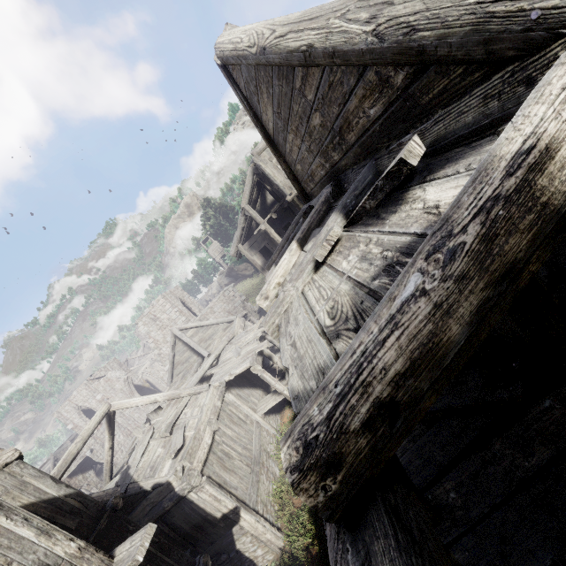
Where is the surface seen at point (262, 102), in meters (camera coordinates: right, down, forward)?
(-0.37, -3.20, 5.00)

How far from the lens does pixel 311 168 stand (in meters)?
5.96

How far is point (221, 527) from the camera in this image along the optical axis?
9.92 meters

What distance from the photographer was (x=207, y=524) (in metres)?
9.88

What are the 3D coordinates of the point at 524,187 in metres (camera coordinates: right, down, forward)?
(0.89, -0.35, 1.04)

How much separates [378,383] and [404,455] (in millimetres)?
3580

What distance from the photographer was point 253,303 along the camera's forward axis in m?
40.3

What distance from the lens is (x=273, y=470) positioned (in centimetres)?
1272

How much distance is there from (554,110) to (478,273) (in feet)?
2.15

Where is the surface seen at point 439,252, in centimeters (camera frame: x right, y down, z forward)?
(63, -12, 114)

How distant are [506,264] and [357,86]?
7.36 feet

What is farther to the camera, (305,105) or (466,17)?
(305,105)

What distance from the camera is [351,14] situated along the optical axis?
6.73 ft

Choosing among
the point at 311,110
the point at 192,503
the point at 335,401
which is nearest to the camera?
the point at 335,401

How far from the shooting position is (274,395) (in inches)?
599

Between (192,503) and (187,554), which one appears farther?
(192,503)

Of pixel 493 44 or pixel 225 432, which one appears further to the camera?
pixel 225 432

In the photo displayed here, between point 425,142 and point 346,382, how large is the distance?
1984mm

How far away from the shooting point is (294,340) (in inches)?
92.9

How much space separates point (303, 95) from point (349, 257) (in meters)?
2.36

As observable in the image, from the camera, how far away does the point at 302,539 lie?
8680 millimetres

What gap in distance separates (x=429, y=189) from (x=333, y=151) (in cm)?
272

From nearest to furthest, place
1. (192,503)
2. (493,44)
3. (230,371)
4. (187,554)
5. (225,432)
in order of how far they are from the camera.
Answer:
(493,44), (187,554), (192,503), (225,432), (230,371)
